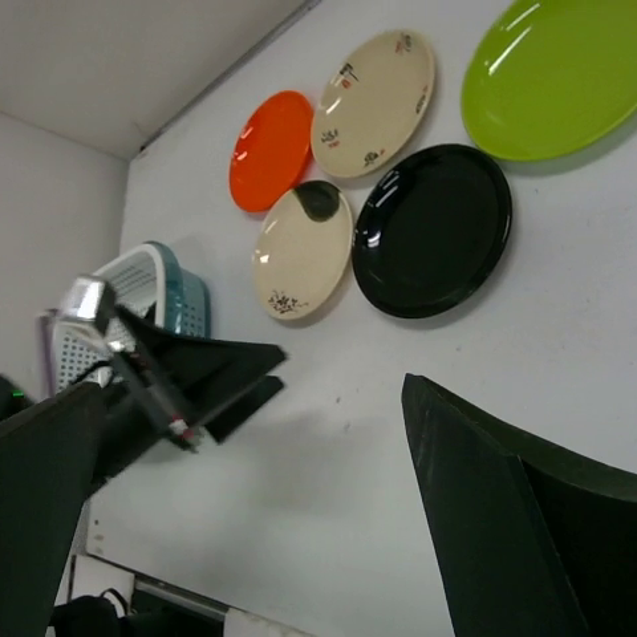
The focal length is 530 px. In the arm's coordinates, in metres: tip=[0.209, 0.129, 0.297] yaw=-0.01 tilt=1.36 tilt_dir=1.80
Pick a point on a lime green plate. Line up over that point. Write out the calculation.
Lime green plate: at (562, 69)
Spot straight below the gripper: (605, 459)
Gap right in the picture ~ 0.039 m, ignoring height (the point only appears left of the landing spot because of the viewpoint)
Gap up in the picture ~ 0.273 m
Picture right, in the arm's axes = (cos(yaw), sin(yaw)) = (cos(-0.01), sin(-0.01)) = (1.000, -0.010)
Picture up, in the arm's axes = (-sin(yaw), cos(yaw)) = (0.010, 1.000)
Move = gap right * picture right + gap up * picture up = 0.039 * (1.000, -0.010) + 0.273 * (0.010, 1.000) = (0.042, 0.273) m
Goal = tip + move = (0.209, 0.129) + (0.042, 0.273) = (0.251, 0.402) m
Length of the move = sqrt(0.042**2 + 0.273**2) = 0.276 m
Already lined up (within 0.02 m)? 0.276 >= 0.02, so no
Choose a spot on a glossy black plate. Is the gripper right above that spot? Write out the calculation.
Glossy black plate: at (431, 232)
Spot straight below the gripper: (605, 459)
Gap right in the picture ~ -0.085 m
Gap up in the picture ~ 0.193 m
Picture right, in the arm's axes = (cos(yaw), sin(yaw)) = (cos(-0.01), sin(-0.01)) = (1.000, -0.010)
Picture up, in the arm's axes = (-sin(yaw), cos(yaw)) = (0.010, 1.000)
Move = gap right * picture right + gap up * picture up = -0.085 * (1.000, -0.010) + 0.193 * (0.010, 1.000) = (-0.083, 0.194) m
Goal = tip + move = (0.209, 0.129) + (-0.083, 0.194) = (0.126, 0.323) m
Length of the move = sqrt((-0.083)**2 + 0.194**2) = 0.211 m
Lined up (within 0.02 m)? 0.211 >= 0.02, so no
